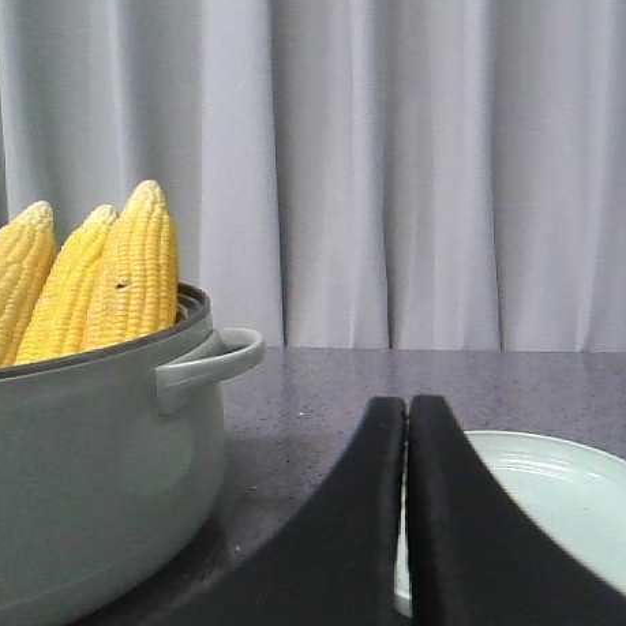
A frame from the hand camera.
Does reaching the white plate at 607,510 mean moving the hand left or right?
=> right
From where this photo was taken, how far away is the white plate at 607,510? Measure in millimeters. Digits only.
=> 394
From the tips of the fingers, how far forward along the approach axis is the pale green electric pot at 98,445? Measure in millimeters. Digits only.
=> 155
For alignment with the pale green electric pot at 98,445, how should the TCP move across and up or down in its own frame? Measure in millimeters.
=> left 137, then down 107
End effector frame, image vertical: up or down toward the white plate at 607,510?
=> down
